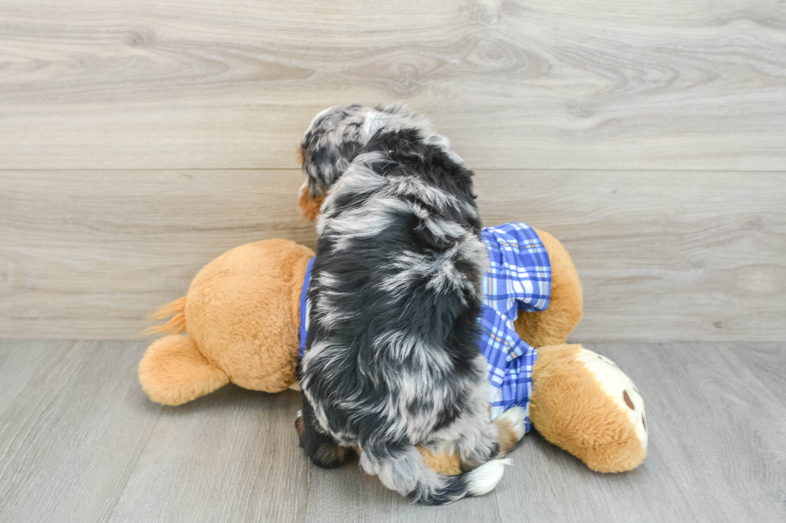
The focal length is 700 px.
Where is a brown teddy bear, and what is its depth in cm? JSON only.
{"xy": [271, 341], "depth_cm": 58.9}
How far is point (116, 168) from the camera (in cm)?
66.5
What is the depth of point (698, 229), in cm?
68.0
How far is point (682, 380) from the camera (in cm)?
67.0
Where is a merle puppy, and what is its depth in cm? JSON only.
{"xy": [394, 303], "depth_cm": 47.9}
